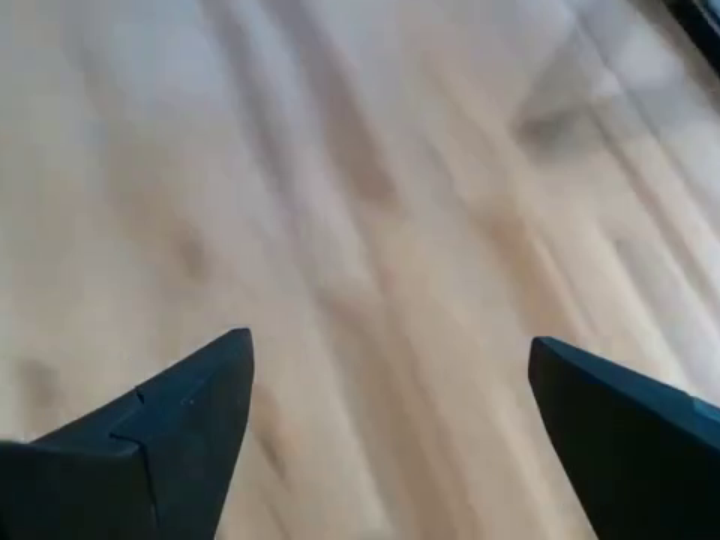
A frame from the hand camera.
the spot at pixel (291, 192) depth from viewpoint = 35.6 cm
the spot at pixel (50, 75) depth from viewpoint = 37.6 cm
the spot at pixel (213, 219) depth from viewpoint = 34.2 cm
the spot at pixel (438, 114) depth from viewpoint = 39.4 cm
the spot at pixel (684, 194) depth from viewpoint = 38.7 cm
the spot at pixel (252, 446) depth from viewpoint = 29.0 cm
